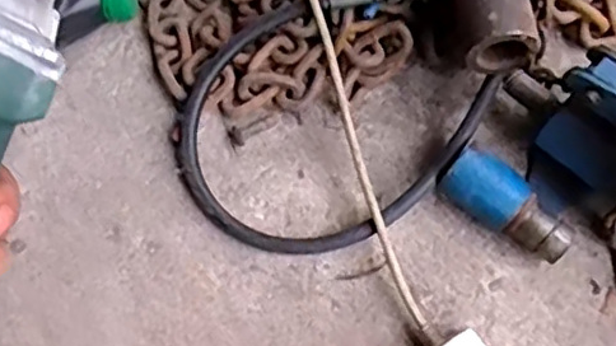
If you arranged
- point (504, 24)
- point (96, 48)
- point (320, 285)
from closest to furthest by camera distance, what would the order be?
point (504, 24)
point (320, 285)
point (96, 48)

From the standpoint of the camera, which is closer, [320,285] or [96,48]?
[320,285]

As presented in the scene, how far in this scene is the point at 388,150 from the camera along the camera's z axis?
0.64 m

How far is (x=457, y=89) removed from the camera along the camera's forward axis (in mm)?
658

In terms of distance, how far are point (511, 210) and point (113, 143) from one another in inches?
13.08

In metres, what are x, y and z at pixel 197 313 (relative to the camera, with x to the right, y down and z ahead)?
(-0.087, 0.111, 0.593)

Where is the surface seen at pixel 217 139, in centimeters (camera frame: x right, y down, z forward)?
(-7.8, -2.9, 64.0)

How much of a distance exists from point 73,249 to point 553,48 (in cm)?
44.5

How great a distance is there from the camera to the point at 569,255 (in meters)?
0.62

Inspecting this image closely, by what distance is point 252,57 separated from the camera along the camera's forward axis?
2.101 feet

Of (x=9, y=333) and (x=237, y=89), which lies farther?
(x=237, y=89)

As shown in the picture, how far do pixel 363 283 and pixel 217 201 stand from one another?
0.450ft

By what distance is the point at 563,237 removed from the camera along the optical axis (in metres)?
0.58

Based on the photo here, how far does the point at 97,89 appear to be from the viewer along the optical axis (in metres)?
0.65

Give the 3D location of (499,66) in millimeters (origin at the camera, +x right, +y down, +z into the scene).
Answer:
(150, -83, 590)

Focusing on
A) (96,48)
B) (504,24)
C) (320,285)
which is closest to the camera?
(504,24)

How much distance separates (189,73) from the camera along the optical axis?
0.64 metres

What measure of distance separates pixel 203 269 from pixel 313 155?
133 mm

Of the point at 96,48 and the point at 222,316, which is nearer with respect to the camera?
the point at 222,316

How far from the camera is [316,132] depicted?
0.64m

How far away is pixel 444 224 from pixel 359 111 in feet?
0.40

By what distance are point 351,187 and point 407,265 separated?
79mm

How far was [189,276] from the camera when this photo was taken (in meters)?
0.60
